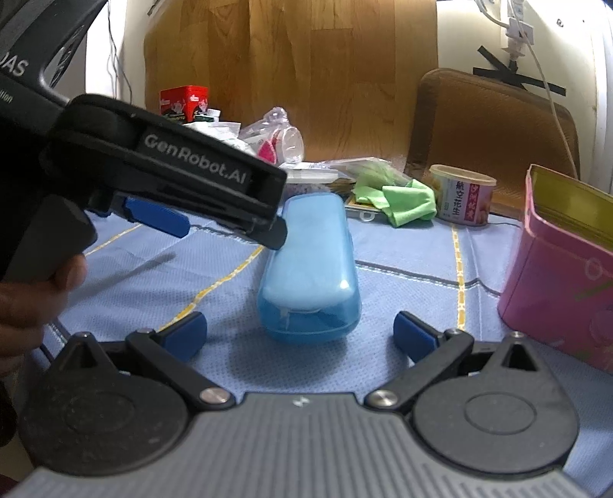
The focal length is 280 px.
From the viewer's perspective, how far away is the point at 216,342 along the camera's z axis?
13.9 centimetres

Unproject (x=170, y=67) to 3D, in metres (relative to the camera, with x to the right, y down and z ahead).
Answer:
(-0.344, -0.480, 0.601)

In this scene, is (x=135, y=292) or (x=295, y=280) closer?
(x=295, y=280)

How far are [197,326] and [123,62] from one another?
3.198ft

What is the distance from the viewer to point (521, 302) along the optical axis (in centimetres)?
13.1

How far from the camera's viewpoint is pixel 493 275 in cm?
18.7

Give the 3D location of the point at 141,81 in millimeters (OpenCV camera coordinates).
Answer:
(-476, -497, 661)

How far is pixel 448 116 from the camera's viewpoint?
437 millimetres

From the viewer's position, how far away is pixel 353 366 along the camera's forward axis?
0.13 meters

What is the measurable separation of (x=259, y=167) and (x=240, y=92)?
62.1 centimetres

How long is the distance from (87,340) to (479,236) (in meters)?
0.31

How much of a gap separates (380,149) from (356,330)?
1.573 ft

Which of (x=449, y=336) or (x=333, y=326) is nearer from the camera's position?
(x=449, y=336)

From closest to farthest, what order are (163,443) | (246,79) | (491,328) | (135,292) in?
(163,443) < (491,328) < (135,292) < (246,79)

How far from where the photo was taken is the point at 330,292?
0.384ft

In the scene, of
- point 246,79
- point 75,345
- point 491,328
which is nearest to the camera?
point 75,345

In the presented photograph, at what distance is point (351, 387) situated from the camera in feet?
0.38

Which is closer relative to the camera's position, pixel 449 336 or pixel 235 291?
pixel 449 336

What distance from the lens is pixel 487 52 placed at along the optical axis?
370mm

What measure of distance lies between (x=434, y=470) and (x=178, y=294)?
0.17 m

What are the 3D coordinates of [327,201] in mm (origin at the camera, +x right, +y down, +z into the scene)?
(20, -30, 191)

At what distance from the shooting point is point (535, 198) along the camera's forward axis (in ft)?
1.01

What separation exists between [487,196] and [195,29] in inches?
29.08
